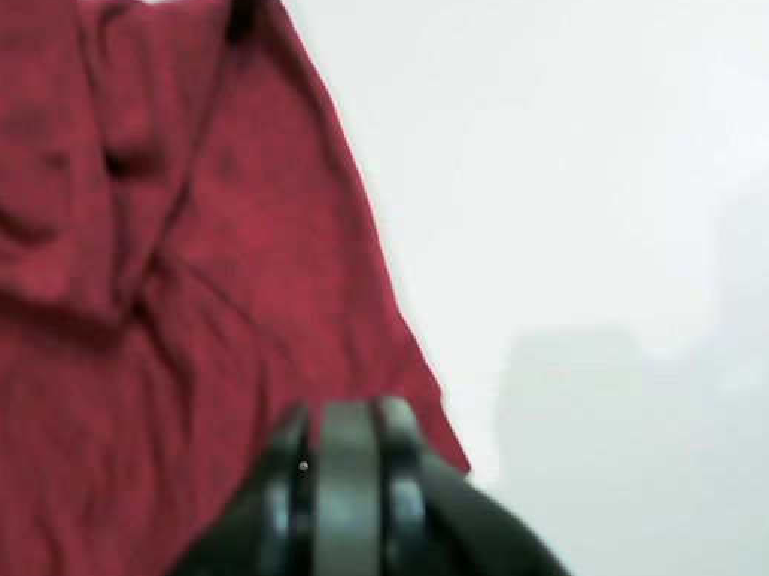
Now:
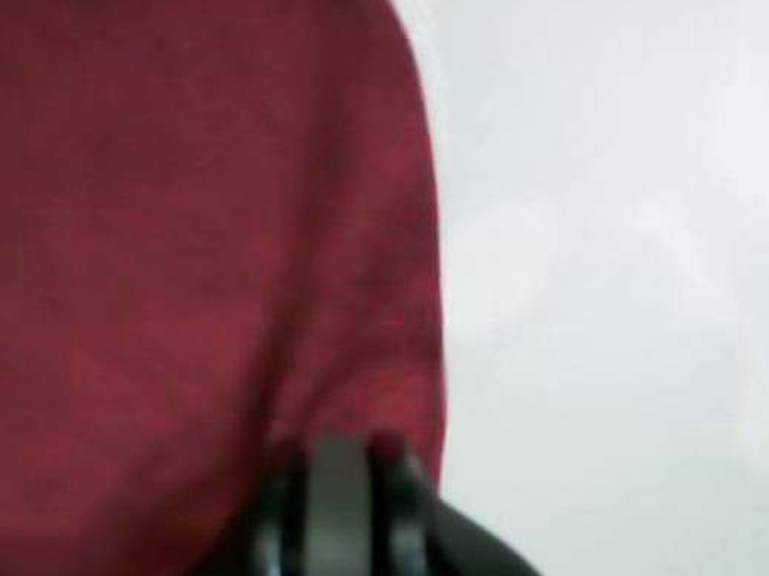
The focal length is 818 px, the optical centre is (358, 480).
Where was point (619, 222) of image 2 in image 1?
out of view
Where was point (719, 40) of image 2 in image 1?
out of view
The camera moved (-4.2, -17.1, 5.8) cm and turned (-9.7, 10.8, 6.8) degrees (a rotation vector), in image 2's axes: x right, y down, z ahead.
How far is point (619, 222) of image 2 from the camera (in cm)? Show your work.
In image 1: out of view, so can't triangulate
Estimated depth: about 12.8 cm
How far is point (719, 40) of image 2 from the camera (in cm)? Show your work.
In image 1: out of view, so can't triangulate
Estimated depth: about 12.3 cm
